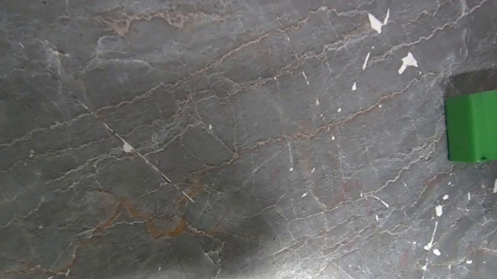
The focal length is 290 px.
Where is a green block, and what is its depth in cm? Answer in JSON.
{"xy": [484, 116], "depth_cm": 13.1}
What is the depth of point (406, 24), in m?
0.139
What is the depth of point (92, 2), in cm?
11.7
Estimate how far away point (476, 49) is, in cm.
14.6
